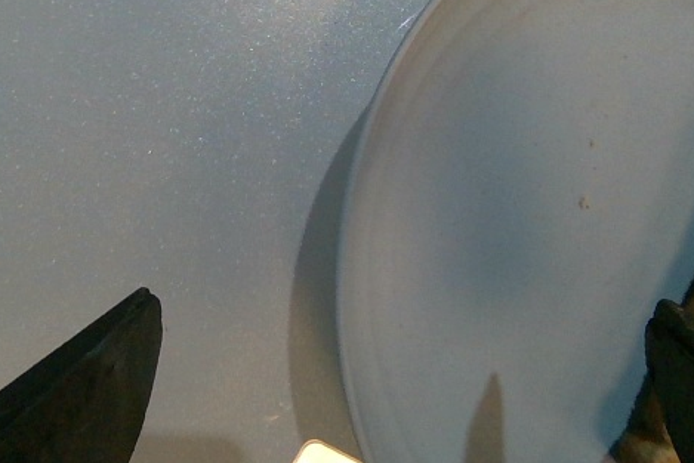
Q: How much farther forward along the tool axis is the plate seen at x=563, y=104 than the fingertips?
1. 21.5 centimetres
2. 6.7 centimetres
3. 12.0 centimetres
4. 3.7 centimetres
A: 2
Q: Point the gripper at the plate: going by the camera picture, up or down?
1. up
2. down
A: 1
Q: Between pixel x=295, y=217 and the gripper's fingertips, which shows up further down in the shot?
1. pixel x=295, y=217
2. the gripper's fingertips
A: 2
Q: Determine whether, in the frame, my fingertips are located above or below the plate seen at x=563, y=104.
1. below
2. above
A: 1
